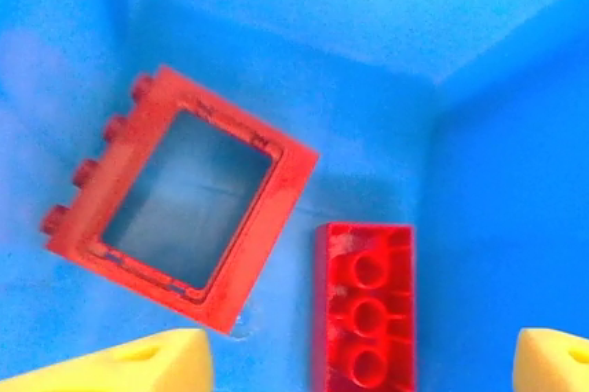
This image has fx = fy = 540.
Which way should the camera turn, left or right, for the blue bin seen at (527, 171) to leave the frame before whatever is at the centre of the current view does? Answer in JSON.
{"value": "left"}
Suppose a robot drags the blue bin seen at (527, 171) a little to the right. Relative to the image, is that away from the centre or toward the centre? Answer in JSON.
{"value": "away from the centre"}
